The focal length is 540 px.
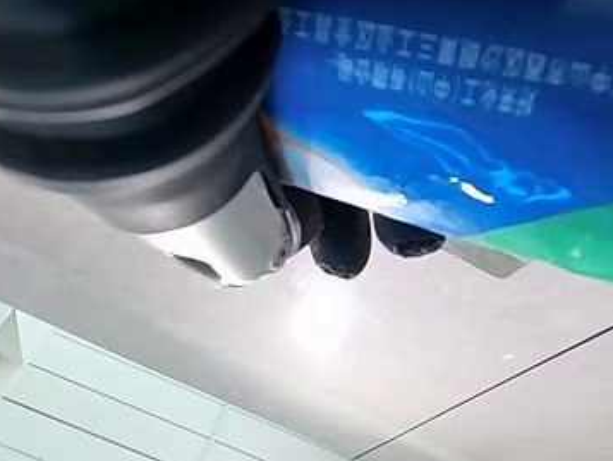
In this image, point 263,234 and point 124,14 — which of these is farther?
point 263,234

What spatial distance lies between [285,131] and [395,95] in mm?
24

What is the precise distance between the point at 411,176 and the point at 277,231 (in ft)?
0.129

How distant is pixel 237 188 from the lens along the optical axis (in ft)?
0.323

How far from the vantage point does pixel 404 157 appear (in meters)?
0.084

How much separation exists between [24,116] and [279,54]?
0.120 ft

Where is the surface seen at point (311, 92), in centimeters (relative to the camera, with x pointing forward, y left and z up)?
(8.8, -0.1, 2.2)

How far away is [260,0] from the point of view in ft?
0.243

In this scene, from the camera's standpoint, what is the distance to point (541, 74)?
0.065m

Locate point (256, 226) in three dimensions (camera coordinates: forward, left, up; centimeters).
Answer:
(10.9, 1.0, 0.1)

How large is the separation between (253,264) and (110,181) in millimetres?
43

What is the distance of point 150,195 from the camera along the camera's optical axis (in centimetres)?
8.6

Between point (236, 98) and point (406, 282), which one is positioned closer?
point (236, 98)

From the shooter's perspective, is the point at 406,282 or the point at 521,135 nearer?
the point at 521,135

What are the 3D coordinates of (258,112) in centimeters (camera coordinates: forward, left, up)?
(9.2, 0.8, 2.0)

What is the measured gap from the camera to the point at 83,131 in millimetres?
72

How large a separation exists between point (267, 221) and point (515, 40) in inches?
2.44

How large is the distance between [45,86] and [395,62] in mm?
44

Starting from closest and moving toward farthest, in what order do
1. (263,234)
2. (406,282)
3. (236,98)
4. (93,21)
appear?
(93,21)
(236,98)
(263,234)
(406,282)

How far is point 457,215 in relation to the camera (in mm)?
88

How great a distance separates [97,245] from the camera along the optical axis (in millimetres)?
1026

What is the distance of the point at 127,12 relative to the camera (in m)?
0.060

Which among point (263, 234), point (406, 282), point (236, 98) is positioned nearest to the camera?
point (236, 98)
